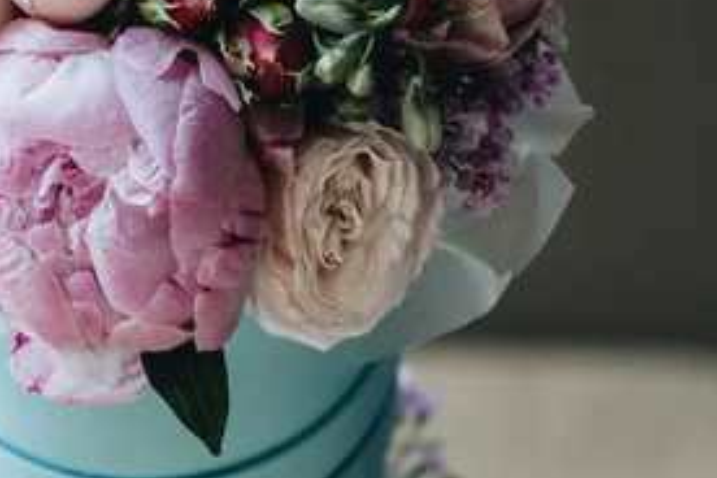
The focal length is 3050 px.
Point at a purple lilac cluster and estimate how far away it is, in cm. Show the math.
Location: (494, 115)
Opposite edges: (458, 190), (557, 6)
Apparent size = √((557 − 458)² + (190 − 6)²) = 209 px
Actual size ≈ 5.6 cm
Distance from the camera = focal length × actual size / apparent size = 3050 × 5.6 / 209 = 81.7 cm
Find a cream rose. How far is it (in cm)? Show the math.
Location: (346, 235)
Opposite edges: (292, 336), (398, 133)
Apparent size = √((398 − 292)² + (336 − 133)²) = 229 px
Actual size ≈ 6.0 cm
Distance from the camera = focal length × actual size / apparent size = 3050 × 6.0 / 229 = 79.9 cm
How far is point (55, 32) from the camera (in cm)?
78.8
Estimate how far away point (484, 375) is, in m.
1.212
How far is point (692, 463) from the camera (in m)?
1.191
